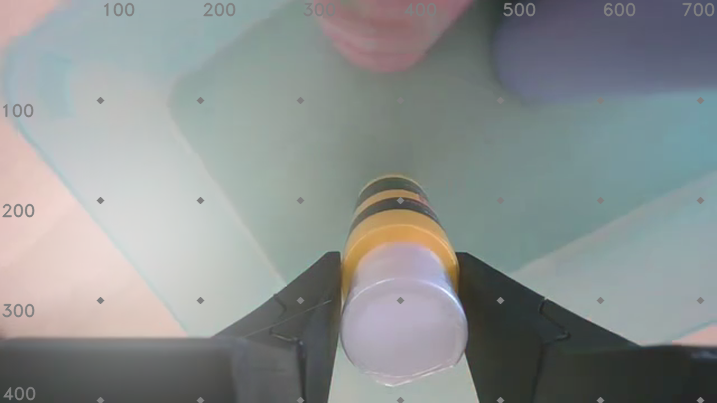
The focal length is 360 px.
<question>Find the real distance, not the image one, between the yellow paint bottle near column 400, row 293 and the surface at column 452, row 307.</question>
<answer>11 mm.</answer>
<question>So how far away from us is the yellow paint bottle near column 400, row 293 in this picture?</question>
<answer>78 mm.</answer>
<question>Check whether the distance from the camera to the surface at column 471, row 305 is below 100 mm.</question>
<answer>Yes.</answer>
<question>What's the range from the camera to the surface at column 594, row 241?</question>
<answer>184 mm.</answer>
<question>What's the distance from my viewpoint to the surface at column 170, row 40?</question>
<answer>165 mm.</answer>
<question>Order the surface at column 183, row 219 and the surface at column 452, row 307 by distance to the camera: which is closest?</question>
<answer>The surface at column 452, row 307.</answer>
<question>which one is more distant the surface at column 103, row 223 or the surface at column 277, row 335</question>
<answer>The surface at column 103, row 223.</answer>
